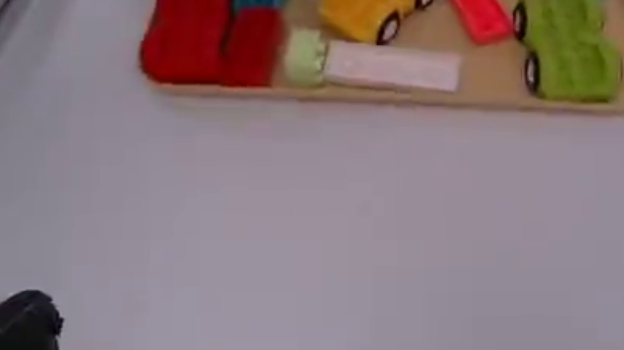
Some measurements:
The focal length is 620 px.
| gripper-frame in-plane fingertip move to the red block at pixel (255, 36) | Left: 71mm and down: 83mm |
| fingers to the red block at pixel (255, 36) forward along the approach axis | 354mm |
